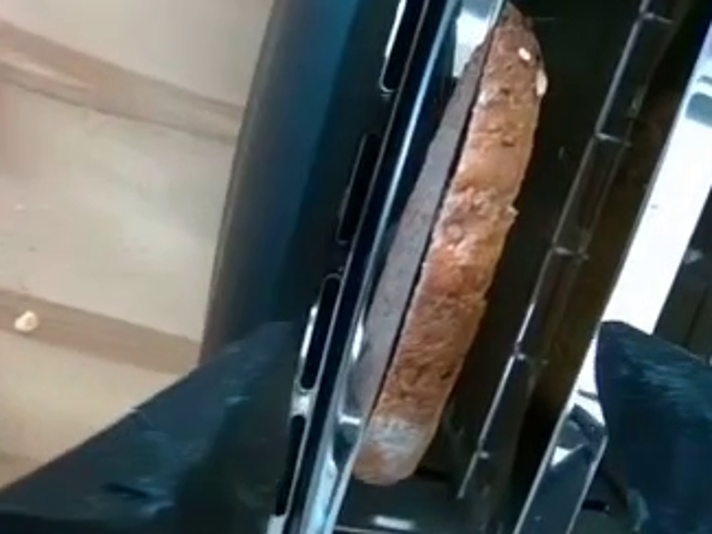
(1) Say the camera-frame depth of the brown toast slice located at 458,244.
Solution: 10.4cm
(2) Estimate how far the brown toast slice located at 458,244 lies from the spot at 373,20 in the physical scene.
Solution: 3.7cm
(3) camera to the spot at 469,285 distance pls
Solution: 10.5cm
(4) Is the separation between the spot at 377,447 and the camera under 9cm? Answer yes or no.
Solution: No
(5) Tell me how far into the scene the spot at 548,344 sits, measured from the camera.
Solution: 13.0cm
